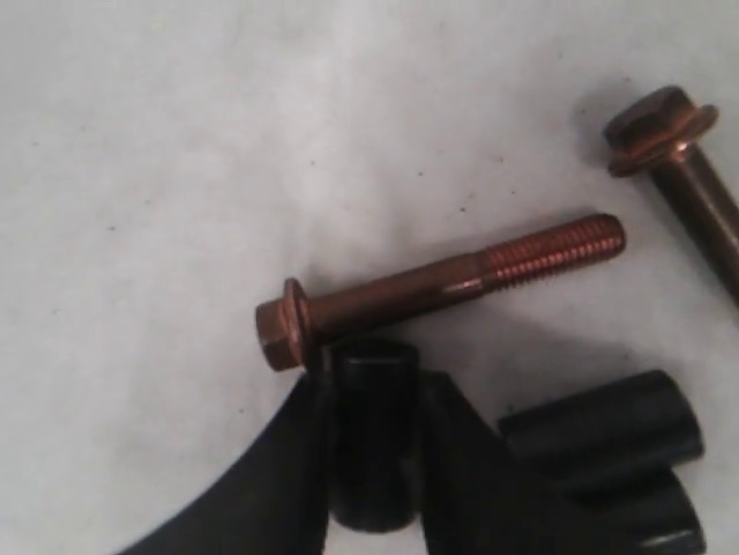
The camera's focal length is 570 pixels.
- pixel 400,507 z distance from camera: 10.2 centimetres
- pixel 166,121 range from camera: 12.5 centimetres
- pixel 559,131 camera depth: 12.0 centimetres
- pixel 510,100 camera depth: 12.0 centimetres
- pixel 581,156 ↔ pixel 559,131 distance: 0.7 centimetres
